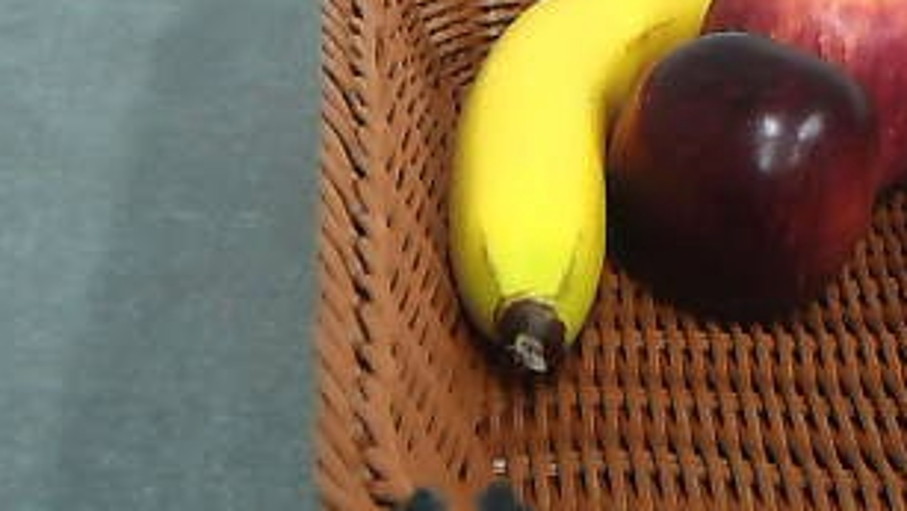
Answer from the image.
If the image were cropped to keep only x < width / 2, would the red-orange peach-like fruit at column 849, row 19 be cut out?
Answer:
yes
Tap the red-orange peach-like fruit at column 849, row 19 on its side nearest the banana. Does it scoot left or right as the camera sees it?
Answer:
right
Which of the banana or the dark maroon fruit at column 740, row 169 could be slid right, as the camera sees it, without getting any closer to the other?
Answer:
the dark maroon fruit
